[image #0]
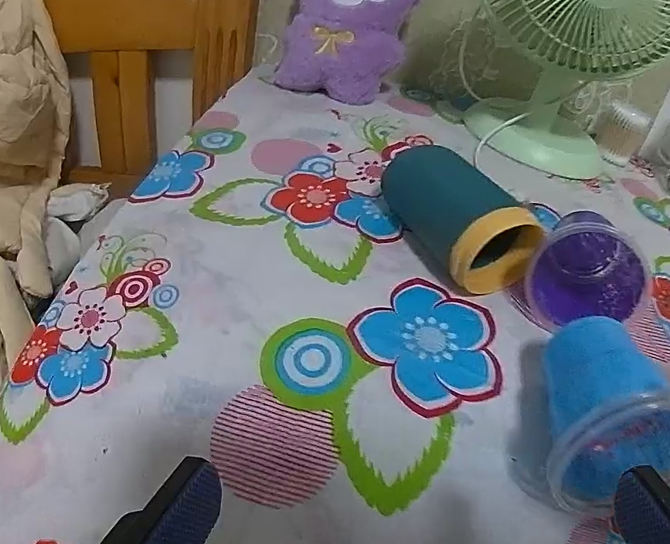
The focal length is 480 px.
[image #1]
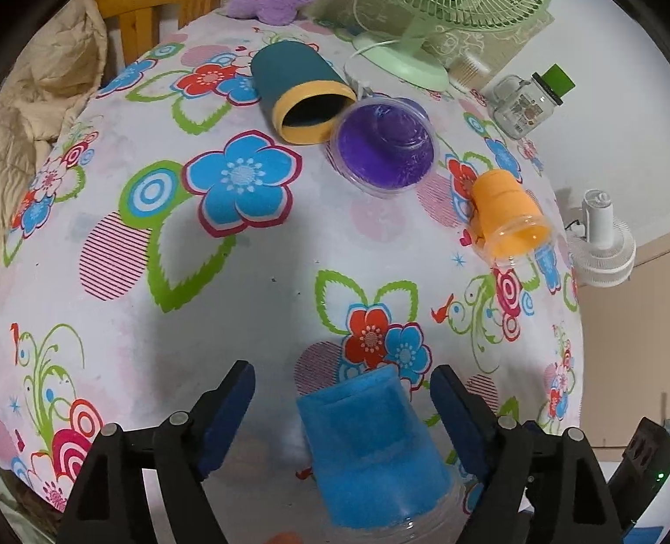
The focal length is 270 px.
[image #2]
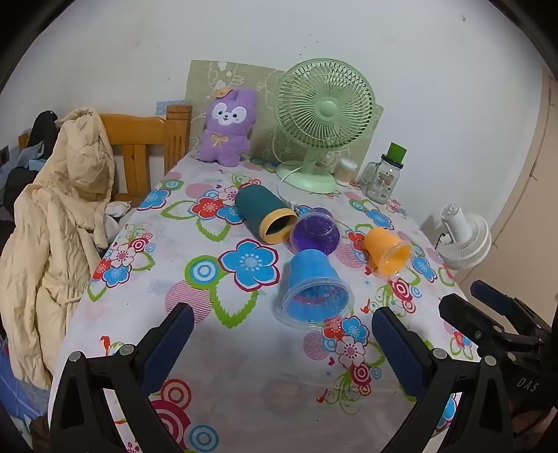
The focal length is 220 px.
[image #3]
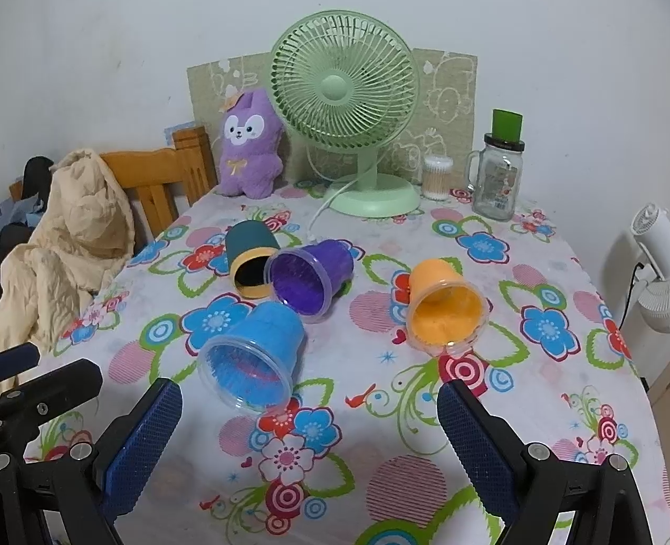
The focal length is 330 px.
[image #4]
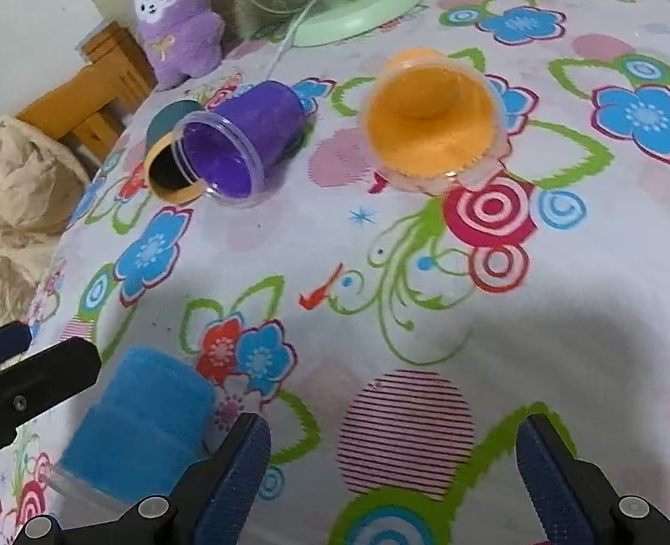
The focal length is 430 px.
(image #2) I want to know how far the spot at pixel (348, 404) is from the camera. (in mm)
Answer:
I'd estimate 173 mm.
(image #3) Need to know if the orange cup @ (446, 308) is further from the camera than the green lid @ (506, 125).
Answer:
No.
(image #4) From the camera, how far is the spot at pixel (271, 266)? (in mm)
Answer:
The camera is 254 mm from the spot at pixel (271, 266).
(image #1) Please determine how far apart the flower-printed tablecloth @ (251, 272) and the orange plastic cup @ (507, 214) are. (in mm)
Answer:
~203 mm
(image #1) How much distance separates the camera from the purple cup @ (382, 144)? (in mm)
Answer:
230 mm, roughly.
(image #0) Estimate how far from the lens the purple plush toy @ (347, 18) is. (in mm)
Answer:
454 mm or so.
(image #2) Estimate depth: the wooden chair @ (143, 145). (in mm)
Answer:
Close to 513 mm.
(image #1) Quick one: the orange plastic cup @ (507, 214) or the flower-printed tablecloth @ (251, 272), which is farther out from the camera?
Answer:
The orange plastic cup, by depth.
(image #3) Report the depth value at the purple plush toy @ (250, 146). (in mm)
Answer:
Roughly 566 mm.
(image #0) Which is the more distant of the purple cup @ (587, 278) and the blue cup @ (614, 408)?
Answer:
The purple cup sits farther back.
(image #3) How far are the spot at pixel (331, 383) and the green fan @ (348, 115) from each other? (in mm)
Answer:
~336 mm
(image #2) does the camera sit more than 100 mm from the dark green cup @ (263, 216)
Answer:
Yes.
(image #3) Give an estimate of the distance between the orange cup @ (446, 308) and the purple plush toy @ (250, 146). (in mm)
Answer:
Around 453 mm, point to point.
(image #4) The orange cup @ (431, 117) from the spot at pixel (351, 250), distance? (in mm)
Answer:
I get 111 mm.
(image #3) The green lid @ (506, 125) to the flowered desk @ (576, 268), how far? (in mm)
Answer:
The distance is about 246 mm.
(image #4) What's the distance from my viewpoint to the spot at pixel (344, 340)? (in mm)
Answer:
The spot at pixel (344, 340) sits about 203 mm away.
